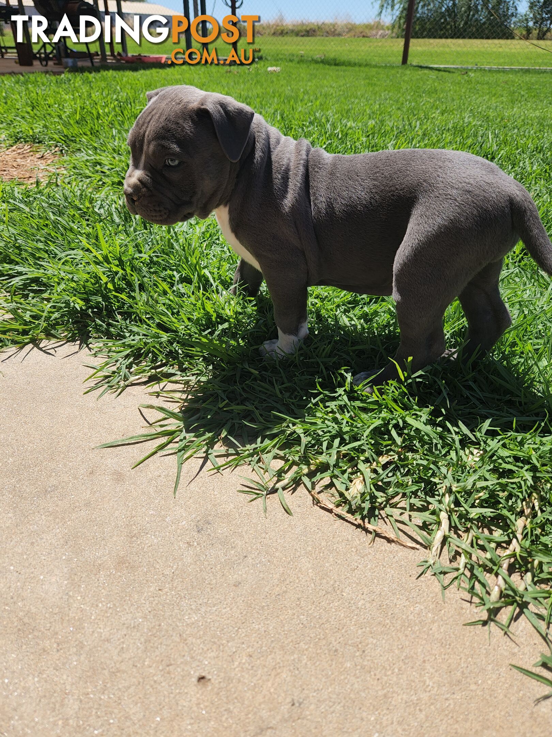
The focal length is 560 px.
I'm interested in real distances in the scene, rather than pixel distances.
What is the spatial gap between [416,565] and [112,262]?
2.47 meters

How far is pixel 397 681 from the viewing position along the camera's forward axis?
1.54m

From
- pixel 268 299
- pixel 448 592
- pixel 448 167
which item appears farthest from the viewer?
pixel 268 299

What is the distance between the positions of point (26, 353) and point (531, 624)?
2675 millimetres

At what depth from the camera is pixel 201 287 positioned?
10.6 feet

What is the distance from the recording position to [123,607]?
1.72m

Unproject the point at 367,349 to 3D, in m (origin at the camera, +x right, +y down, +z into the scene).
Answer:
(0.48, -0.10, 2.91)

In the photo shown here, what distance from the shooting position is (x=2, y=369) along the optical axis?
2.90 meters

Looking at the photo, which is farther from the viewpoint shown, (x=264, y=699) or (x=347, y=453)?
(x=347, y=453)

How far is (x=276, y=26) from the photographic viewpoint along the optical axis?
24078mm

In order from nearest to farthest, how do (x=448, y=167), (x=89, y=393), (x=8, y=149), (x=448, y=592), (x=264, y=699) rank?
(x=264, y=699) → (x=448, y=592) → (x=448, y=167) → (x=89, y=393) → (x=8, y=149)

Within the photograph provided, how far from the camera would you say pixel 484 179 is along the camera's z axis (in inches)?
85.7

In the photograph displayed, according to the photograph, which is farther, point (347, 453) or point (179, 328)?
point (179, 328)

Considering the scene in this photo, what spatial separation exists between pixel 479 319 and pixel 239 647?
1.80 meters

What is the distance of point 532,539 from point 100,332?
7.88 ft

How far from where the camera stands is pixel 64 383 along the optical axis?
110 inches

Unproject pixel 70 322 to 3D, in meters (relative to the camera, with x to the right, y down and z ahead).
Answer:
(-1.19, -0.26, 3.23)

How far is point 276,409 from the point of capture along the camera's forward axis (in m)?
2.60

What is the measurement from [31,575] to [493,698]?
56.5 inches

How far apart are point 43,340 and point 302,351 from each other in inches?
58.7

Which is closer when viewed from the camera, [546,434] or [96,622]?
[96,622]

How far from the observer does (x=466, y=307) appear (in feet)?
8.67

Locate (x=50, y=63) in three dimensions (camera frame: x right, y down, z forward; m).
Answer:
(-5.78, -7.81, 14.27)
